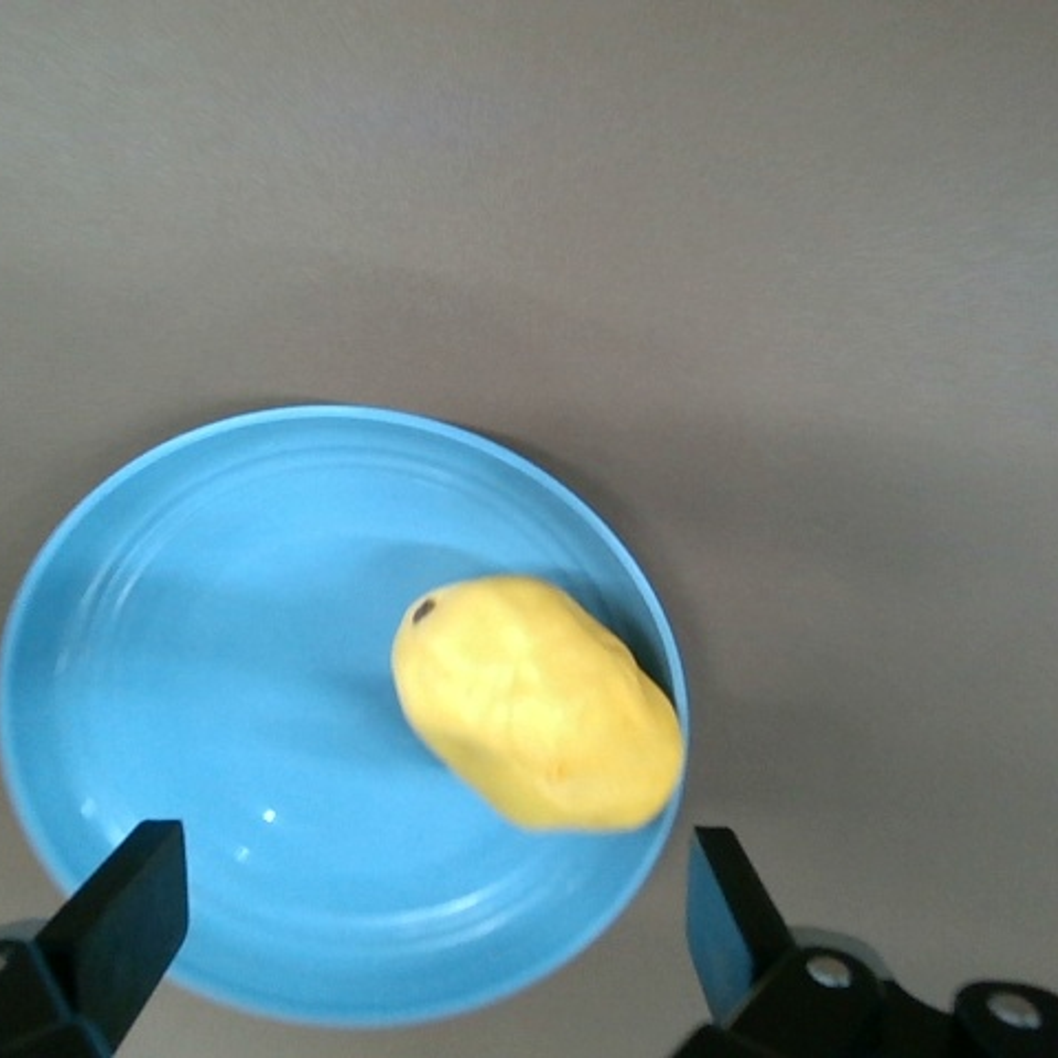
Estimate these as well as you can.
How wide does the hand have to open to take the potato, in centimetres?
5.5 cm.
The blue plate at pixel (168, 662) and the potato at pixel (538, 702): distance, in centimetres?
11.9 cm.
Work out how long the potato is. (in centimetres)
8.6 cm.
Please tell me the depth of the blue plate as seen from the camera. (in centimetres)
25.7 cm.
